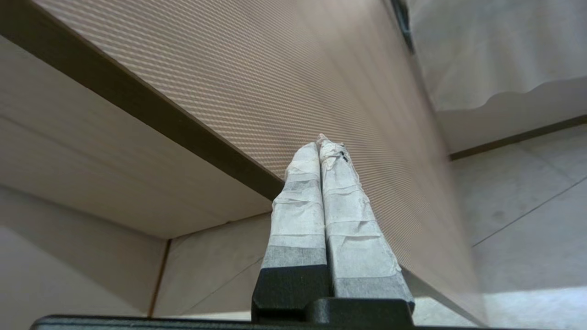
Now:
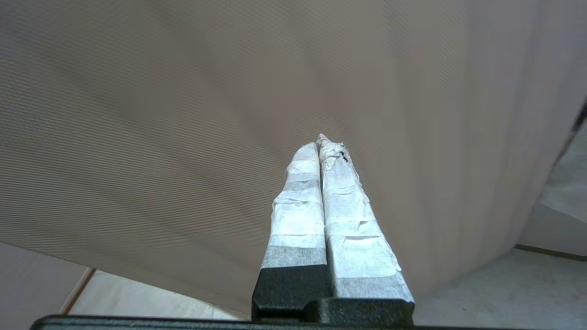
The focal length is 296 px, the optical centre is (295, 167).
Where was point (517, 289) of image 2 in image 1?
[468, 183]
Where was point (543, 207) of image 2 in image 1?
[442, 111]
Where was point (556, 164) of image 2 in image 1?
[425, 77]
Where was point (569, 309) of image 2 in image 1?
[503, 179]
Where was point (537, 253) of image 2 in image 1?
[472, 153]
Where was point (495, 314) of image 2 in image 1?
[460, 207]
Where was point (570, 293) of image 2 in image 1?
[500, 169]
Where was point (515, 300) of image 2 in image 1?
[469, 191]
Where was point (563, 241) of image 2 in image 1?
[474, 133]
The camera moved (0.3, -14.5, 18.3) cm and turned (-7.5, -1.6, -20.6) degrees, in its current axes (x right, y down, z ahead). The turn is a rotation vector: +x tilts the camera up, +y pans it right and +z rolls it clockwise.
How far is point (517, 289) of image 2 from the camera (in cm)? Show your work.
Match in image 1: (468, 183)
Lens distortion: small
Corrected for the turn = (468, 183) rotated by (7.5, 1.6, 20.6) degrees = (467, 207)
Parallax in y = 207 − 289 = -82 px
Pixels from centre = 207 − 167 = 40 px
Depth = (focal length × move down − pixels from centre × move ahead) ÷ parallax = (296 × (-14.5) − 40 × 18.3) ÷ (-82) = (-4292 − 732) ÷ (-82) = -5024 ÷ (-82) = 61.3 cm
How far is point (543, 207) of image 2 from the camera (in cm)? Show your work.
Match in image 1: (442, 111)
Lens distortion: small
Corrected for the turn = (442, 111) rotated by (7.5, 1.6, 20.6) degrees = (473, 129)
Parallax in y = 129 − 207 = -78 px
Pixels from centre = 129 − 167 = -38 px
Depth = (focal length × move down − pixels from centre × move ahead) ÷ parallax = (296 × (-14.5) − (-38) × 18.3) ÷ (-78) = (-4292 − (-695.4)) ÷ (-78) = -3596.6 ÷ (-78) = 46.1 cm
